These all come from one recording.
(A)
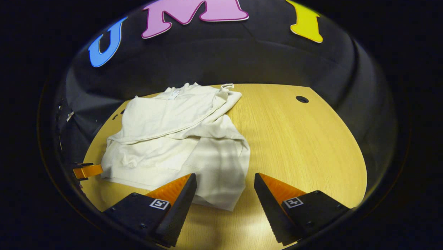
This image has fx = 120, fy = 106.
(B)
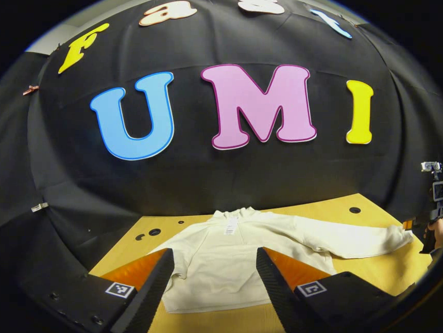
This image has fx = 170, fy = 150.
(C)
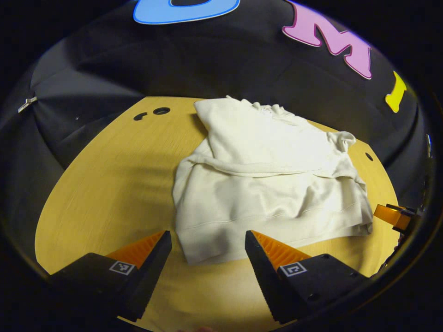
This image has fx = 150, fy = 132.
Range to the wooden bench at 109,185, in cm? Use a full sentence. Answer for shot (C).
The camera sees the wooden bench at 109,185 at a depth of 20.6 centimetres.
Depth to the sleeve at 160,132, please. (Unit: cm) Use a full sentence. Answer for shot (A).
The sleeve at 160,132 is at a depth of 28.4 centimetres.
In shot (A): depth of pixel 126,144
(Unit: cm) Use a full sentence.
The distance from the camera to pixel 126,144 comes out to 25.7 centimetres.
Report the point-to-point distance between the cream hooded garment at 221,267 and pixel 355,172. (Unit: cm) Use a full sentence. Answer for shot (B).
Taking depth into account, the cream hooded garment at 221,267 and pixel 355,172 are 66.9 centimetres apart.
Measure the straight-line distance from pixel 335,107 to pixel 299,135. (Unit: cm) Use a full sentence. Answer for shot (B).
In the real scene, pixel 335,107 and pixel 299,135 are separated by 20.3 centimetres, point to point.
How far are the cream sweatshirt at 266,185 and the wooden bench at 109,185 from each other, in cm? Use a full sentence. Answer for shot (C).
In the real scene, the cream sweatshirt at 266,185 and the wooden bench at 109,185 are separated by 27.8 centimetres, point to point.
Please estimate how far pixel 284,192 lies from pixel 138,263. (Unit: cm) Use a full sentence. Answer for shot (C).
Taking depth into account, pixel 284,192 and pixel 138,263 are 23.5 centimetres apart.
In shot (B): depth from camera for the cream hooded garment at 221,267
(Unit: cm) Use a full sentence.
The cream hooded garment at 221,267 lies at roughly 36.3 centimetres from the camera.
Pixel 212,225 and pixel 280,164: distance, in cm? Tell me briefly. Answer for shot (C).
Straight-line distance, pixel 212,225 to pixel 280,164: 18.3 centimetres.
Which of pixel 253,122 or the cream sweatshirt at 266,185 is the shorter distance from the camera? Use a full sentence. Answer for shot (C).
Depth-wise, of pixel 253,122 and the cream sweatshirt at 266,185, the nearer is the cream sweatshirt at 266,185.
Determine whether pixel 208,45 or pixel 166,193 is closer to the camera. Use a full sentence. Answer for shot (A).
Looking at pixel 208,45 and pixel 166,193, the camera sits closer to pixel 166,193.
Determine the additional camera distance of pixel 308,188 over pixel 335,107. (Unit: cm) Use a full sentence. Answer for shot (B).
Subtracting the depth of pixel 335,107 from that of pixel 308,188 gives 13.7 centimetres.
